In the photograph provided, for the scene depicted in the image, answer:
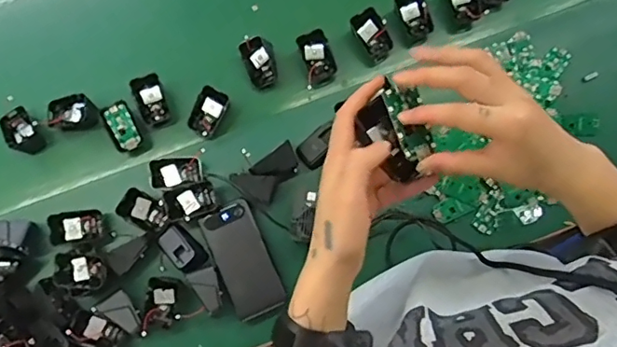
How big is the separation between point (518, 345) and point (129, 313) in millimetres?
538

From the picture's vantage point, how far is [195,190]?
72.3cm

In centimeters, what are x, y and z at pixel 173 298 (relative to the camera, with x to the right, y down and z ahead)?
(-18.2, 16.9, 70.9)

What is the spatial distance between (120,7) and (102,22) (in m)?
0.040

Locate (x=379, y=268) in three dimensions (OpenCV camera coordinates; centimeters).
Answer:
(9.6, 12.7, 70.1)

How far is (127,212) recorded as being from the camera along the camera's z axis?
71.6cm

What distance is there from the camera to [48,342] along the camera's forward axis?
68.2 centimetres

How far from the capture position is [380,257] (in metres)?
0.699

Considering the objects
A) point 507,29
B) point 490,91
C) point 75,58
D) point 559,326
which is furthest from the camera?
point 75,58

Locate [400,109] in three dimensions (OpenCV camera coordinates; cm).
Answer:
(7.3, -5.1, 41.4)

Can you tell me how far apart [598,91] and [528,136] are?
0.484 m

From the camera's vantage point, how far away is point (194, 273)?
68.8 cm

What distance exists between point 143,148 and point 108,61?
0.214m

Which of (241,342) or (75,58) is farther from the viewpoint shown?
(75,58)

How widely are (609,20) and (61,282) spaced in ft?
2.890

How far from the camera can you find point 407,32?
786 millimetres

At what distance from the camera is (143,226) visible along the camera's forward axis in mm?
723

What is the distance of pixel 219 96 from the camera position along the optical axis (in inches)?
29.55

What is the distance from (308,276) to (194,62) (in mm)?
615

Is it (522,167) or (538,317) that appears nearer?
(538,317)

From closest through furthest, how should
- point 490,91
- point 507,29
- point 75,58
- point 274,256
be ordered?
point 490,91 < point 274,256 < point 507,29 < point 75,58

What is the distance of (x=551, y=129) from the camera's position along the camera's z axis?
1.301 feet

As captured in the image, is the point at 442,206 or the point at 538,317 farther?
the point at 442,206
